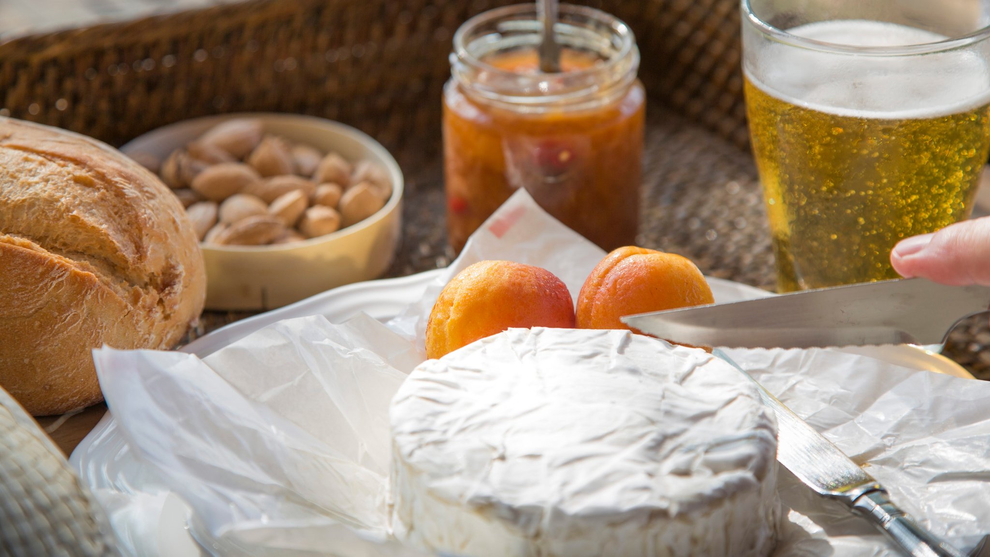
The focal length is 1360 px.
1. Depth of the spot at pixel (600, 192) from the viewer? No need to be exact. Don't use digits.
fifty-five centimetres
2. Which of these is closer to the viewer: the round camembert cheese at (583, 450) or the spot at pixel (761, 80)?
the round camembert cheese at (583, 450)
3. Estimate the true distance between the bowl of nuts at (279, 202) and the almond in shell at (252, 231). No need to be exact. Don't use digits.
three centimetres
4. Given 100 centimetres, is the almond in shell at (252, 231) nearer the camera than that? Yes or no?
yes
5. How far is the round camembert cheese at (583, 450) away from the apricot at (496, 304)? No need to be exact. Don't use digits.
eight centimetres
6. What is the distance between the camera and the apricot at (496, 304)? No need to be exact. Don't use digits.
forty-four centimetres
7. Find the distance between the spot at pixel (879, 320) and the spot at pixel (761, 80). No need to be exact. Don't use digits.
ten centimetres
